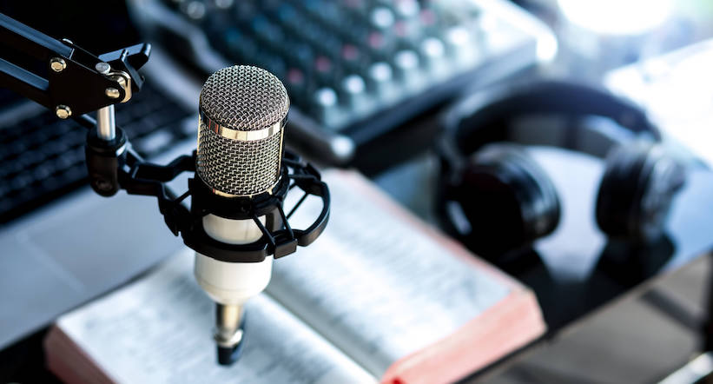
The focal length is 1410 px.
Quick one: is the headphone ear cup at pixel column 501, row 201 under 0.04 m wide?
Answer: no
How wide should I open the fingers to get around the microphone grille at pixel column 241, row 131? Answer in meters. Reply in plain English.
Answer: Maybe 0.045 m.
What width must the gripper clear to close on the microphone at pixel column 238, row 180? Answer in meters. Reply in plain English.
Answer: I'd put it at 0.048 m.
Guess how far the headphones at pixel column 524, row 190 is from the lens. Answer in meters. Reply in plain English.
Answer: That's 1.069 m.
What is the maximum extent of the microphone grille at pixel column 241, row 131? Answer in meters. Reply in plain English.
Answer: close to 0.071 m
